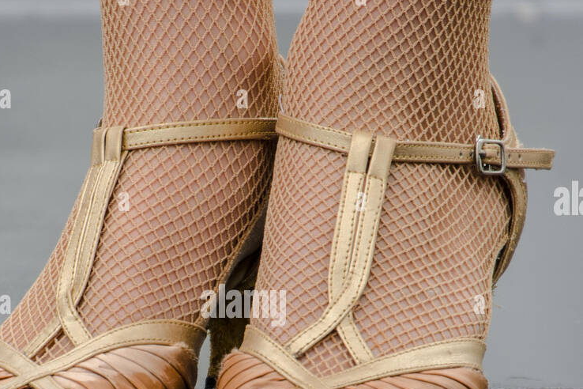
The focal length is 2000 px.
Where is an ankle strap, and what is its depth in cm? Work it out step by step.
Pixel: (424, 149)
Opposite edges: (277, 131), (551, 164)
Size in the image = √((551 − 277)² + (164 − 131)²) = 276 px
True size ≈ 10.5 cm
Distance = focal length × true size / size in the image = 2000 × 10.5 / 276 = 76.1 cm
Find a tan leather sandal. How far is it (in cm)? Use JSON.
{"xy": [396, 375], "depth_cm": 72.1}
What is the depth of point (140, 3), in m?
0.781
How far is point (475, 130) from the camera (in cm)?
77.4
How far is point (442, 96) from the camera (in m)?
0.759
